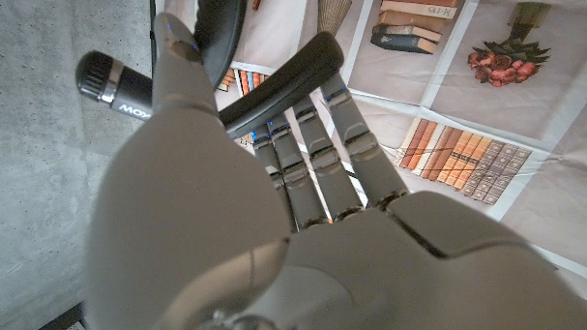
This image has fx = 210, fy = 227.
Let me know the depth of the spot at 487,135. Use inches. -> 15.9 in.
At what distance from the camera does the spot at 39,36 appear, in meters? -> 0.616 m.
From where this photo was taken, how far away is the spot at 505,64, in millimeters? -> 379 mm.
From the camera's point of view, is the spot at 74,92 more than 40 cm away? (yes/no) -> Yes.
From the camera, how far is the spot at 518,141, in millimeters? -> 388 mm.
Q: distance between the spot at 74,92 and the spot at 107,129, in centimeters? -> 15.6 cm.
